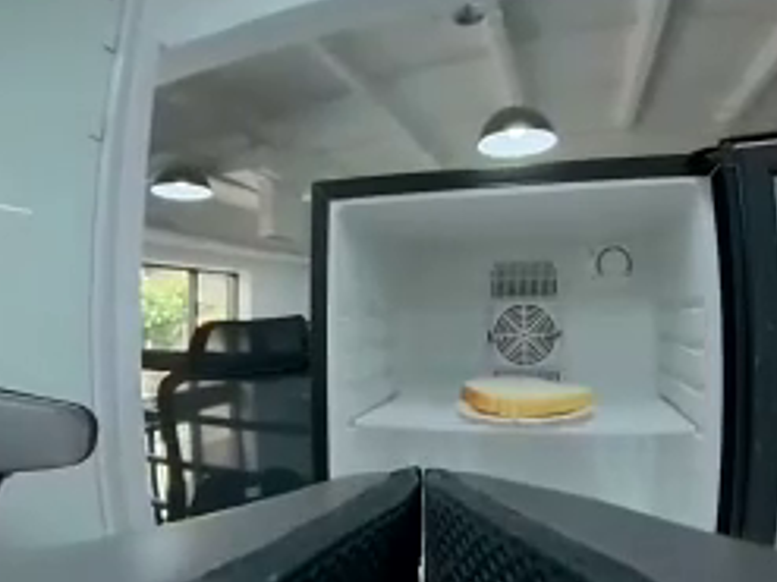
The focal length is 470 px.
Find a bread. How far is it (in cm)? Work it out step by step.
Pixel: (495, 397)
Edge pixels: (463, 399), (592, 399)
Apparent size = 592 - 463 = 129 px
Real size ≈ 13.9 cm
Depth = focal length × real size / apparent size = 470 × 13.9 / 129 = 50.6 cm
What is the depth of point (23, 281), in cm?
113.1
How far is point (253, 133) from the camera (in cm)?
413.9
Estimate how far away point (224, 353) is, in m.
1.237
